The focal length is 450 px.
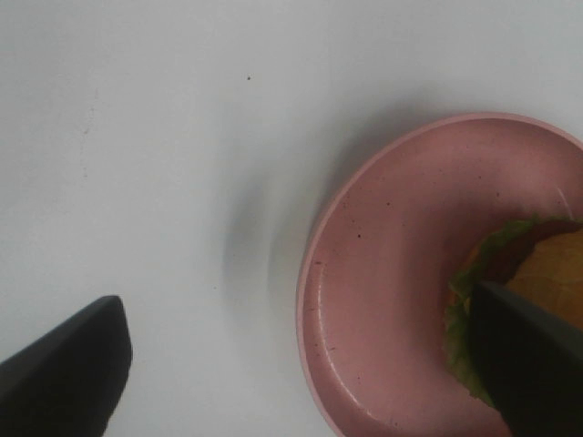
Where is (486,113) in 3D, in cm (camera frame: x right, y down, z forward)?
(10.6, -4.8, 24.9)

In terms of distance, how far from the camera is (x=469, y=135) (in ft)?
0.841

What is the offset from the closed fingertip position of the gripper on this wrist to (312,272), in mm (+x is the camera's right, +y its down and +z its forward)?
(11, 8, 132)

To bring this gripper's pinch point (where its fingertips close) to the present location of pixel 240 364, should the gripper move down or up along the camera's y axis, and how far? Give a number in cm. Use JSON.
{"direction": "down", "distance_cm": 6.0}

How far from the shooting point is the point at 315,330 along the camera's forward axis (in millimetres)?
255

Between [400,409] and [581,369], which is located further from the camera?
[400,409]

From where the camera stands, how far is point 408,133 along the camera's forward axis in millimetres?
245

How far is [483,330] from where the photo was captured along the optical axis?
0.358 ft

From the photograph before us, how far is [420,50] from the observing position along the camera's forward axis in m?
0.261

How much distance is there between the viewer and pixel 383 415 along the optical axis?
0.271 m

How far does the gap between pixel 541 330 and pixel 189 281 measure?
0.612 feet

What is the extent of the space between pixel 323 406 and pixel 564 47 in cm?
25.6

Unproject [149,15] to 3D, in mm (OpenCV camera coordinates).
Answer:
(-71, -94, 230)

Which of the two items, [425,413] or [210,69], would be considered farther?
[425,413]

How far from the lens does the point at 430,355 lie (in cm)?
27.4

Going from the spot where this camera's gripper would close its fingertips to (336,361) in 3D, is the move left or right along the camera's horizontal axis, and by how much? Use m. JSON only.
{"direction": "right", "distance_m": 0.025}

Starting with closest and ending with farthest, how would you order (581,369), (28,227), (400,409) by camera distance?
(581,369) < (28,227) < (400,409)

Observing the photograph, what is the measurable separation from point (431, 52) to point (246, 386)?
8.58 inches

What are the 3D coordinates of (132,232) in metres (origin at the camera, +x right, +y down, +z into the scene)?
(-0.083, 0.016, 0.239)

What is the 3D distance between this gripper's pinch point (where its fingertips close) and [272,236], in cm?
13.5

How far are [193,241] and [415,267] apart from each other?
0.420 ft

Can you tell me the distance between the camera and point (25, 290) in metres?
0.232

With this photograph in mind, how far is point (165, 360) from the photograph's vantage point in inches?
9.81

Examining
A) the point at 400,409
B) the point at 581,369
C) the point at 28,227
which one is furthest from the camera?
the point at 400,409

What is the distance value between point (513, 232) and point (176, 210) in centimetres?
18.6

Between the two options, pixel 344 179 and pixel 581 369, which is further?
pixel 344 179

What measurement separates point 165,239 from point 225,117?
0.072 meters
